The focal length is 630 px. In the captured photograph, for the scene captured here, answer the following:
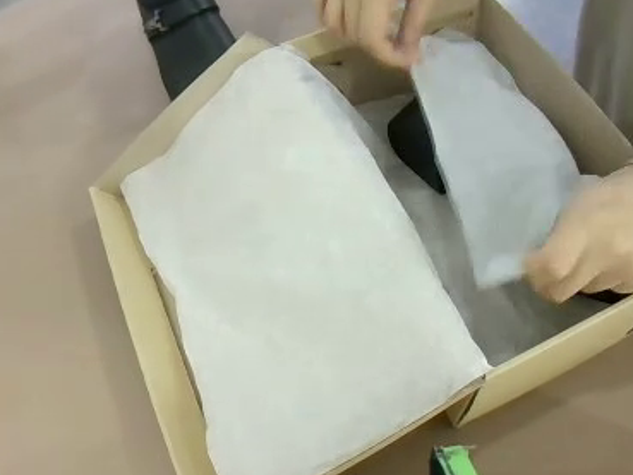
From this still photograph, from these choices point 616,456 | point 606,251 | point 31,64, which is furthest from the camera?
point 31,64

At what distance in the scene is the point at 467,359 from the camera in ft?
1.197

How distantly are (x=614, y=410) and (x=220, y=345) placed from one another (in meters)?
0.325

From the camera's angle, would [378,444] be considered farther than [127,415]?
No

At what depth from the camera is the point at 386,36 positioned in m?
0.446

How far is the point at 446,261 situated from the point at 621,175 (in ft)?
0.587

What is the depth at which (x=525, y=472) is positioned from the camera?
443 millimetres

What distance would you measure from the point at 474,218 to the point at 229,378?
0.221m

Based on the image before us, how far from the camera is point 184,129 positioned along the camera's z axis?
541mm

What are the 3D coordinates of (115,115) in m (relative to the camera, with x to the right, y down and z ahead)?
(-0.231, -0.144, 0.694)

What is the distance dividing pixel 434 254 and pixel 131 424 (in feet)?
0.951

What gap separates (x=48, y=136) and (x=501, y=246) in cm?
54.2

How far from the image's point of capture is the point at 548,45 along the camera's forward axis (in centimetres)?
177.6

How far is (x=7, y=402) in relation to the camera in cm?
52.4

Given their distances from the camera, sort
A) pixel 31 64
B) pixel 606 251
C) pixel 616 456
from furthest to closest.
pixel 31 64
pixel 616 456
pixel 606 251

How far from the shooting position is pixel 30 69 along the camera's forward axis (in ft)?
2.613

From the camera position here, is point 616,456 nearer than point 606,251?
No

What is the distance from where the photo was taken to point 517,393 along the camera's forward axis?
17.78 inches

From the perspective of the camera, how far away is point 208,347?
1.604 feet

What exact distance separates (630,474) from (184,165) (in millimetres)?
452

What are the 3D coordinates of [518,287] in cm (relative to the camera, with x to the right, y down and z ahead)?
(16.3, 3.8, 48.6)

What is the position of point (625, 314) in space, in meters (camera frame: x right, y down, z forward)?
(0.212, 0.049, 0.392)
